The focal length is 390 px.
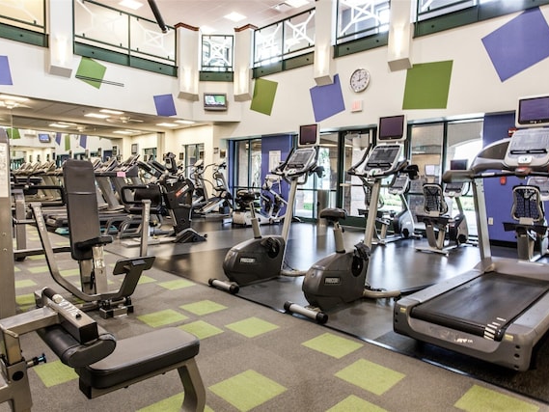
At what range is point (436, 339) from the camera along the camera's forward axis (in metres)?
2.57

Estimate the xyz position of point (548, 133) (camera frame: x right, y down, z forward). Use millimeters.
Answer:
(2344, -619, 3306)

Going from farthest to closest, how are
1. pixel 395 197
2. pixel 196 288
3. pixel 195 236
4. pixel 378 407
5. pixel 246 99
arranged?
pixel 246 99, pixel 395 197, pixel 195 236, pixel 196 288, pixel 378 407

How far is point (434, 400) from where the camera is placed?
82.1 inches

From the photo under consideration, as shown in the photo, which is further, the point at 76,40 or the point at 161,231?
the point at 76,40

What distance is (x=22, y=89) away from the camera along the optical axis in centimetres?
831

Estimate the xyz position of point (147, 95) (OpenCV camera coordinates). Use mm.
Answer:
(-3429, -2988, 10475)

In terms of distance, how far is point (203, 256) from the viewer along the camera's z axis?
5.77 metres

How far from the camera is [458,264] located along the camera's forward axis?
5456 millimetres

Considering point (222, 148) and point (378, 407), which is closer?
point (378, 407)

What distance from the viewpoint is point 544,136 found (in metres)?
3.29

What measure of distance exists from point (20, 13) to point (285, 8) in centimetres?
662

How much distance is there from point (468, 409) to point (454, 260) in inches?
161

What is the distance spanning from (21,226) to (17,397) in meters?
4.60

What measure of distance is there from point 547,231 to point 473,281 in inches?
130

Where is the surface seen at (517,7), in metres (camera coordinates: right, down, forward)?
(4.07, -3.33, 6.47)

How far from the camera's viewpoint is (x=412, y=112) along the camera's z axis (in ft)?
25.5

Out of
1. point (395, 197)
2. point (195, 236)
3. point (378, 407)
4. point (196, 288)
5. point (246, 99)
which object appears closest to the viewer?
point (378, 407)

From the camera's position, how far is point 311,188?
10252 millimetres

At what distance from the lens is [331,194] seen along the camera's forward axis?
32.5 feet

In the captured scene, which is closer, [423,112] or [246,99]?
[423,112]

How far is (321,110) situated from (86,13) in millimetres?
7340

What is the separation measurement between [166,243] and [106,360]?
5592mm
